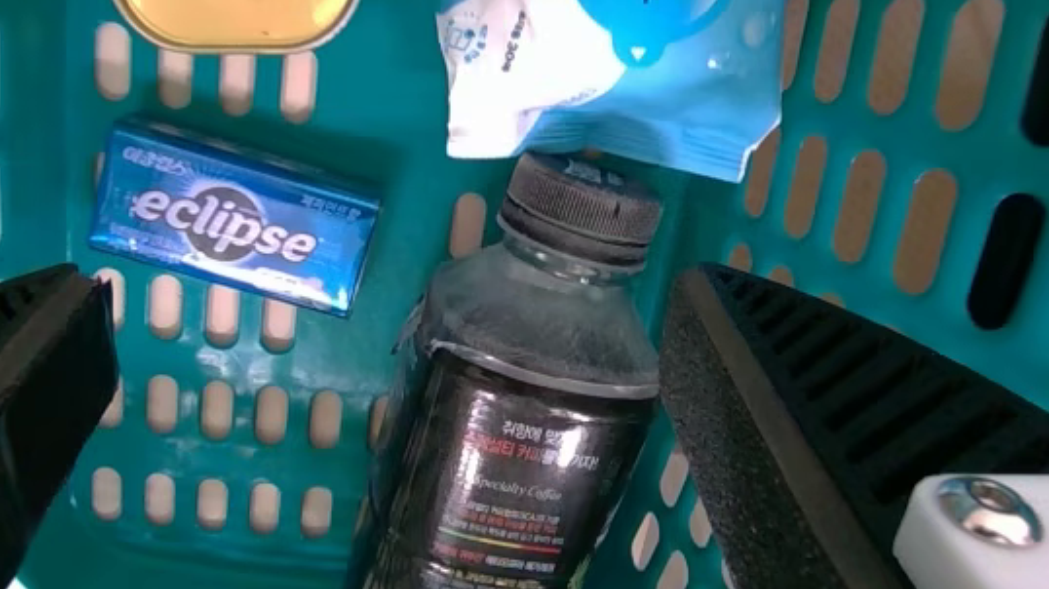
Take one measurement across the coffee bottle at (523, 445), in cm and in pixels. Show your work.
Physical span ≈ 6.3 cm
Edge pixels: (391, 407), (628, 475)
Span in pixels = √((628 - 391)² + (475 - 407)²) = 247 px
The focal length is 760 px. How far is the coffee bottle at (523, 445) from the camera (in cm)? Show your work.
Depth = focal length · physical span / span in pixels = 760 · 6.3 / 247 = 19.4 cm
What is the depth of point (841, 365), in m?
0.09
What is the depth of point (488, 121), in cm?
19.6
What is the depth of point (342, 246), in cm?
21.5
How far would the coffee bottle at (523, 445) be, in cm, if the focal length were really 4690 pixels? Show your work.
Depth = focal length · physical span / span in pixels = 4690 · 6.3 / 247 = 119.6 cm
